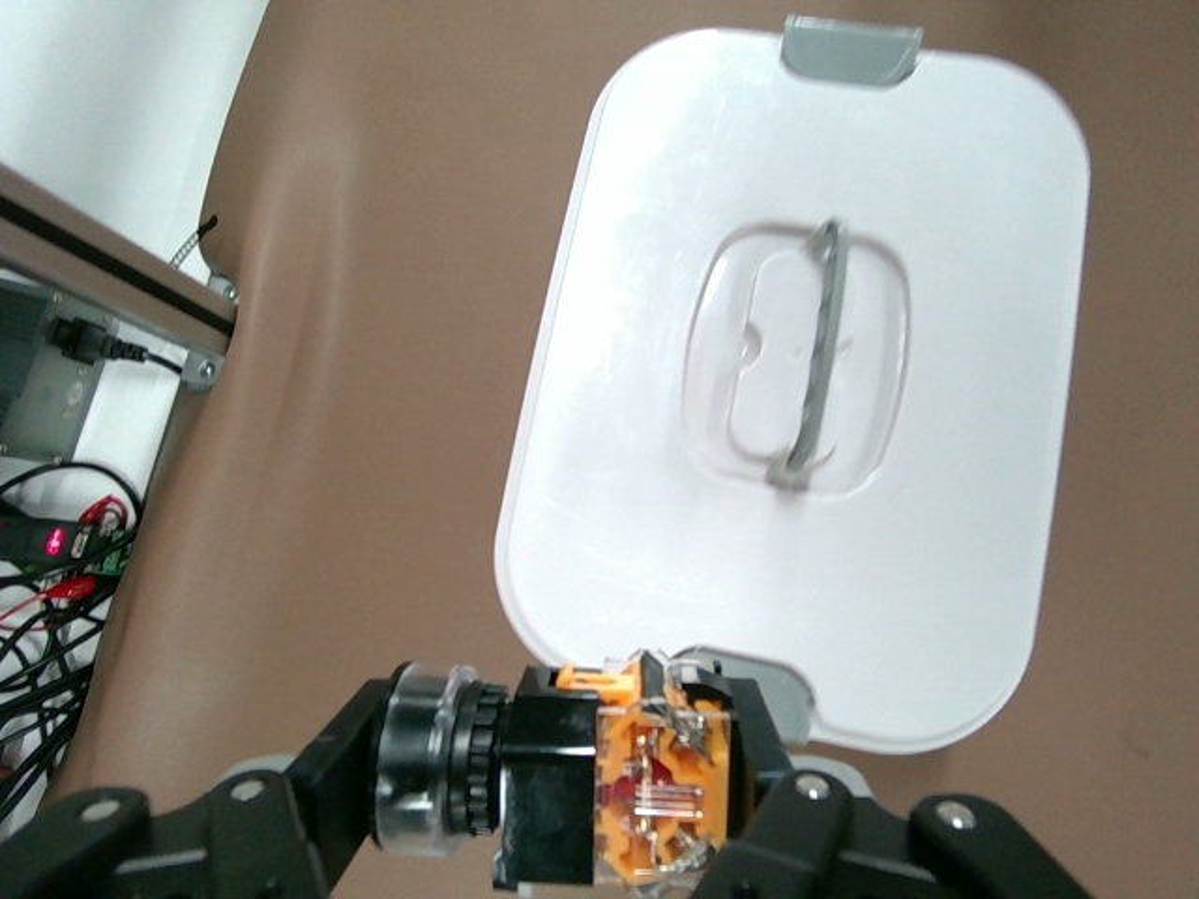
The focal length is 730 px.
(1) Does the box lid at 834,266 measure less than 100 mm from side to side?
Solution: No.
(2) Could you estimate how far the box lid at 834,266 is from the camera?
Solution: 0.324 m.
